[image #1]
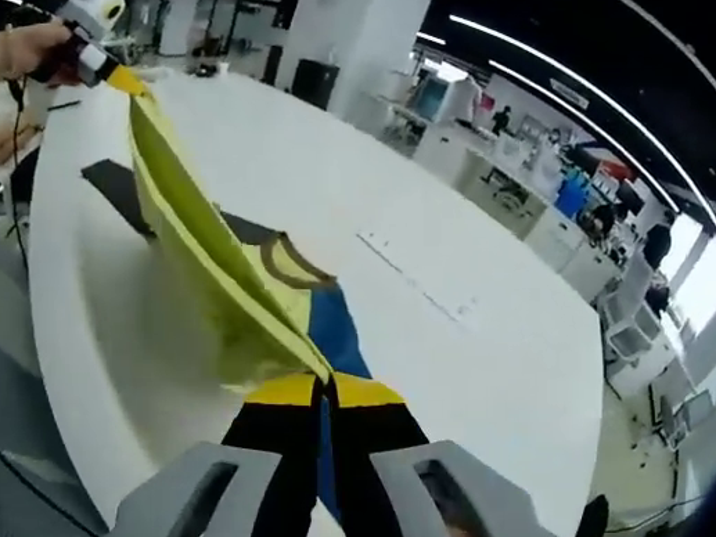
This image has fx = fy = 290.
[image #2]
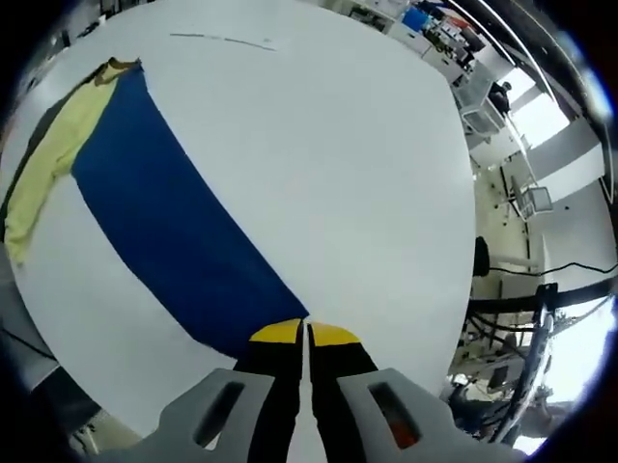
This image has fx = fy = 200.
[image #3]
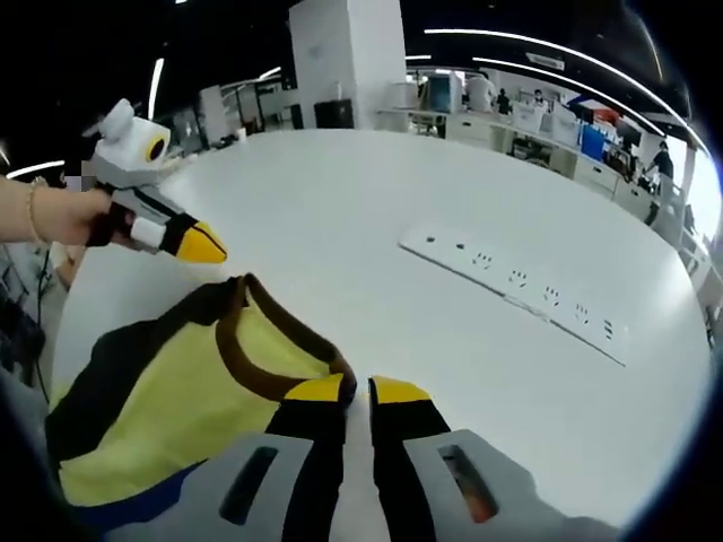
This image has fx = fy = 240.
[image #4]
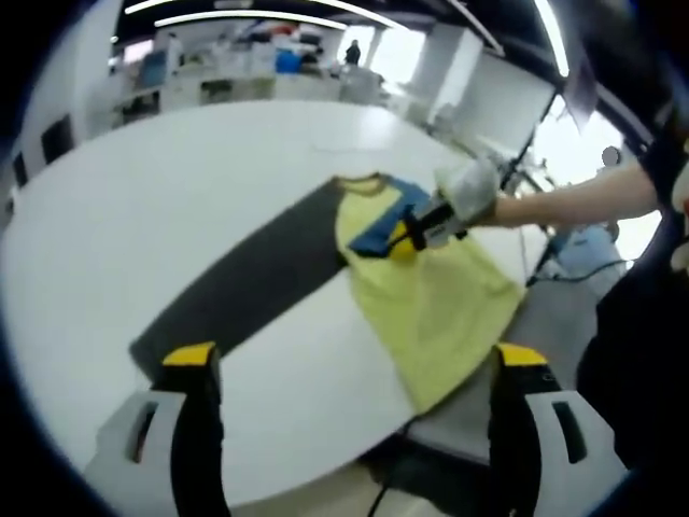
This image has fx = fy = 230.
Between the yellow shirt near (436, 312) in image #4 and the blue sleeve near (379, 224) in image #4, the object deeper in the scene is the blue sleeve.
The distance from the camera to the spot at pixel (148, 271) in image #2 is 12.8 centimetres.
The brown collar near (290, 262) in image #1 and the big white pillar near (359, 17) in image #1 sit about 285.8 centimetres from each other.
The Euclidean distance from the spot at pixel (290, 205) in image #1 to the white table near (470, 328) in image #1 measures 41.8 centimetres.
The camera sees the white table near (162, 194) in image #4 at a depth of 31.0 centimetres.
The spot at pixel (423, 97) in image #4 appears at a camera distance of 356.0 centimetres.
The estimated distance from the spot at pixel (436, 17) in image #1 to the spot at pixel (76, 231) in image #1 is 596.6 centimetres.
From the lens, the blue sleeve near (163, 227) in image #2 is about 14.3 centimetres away.
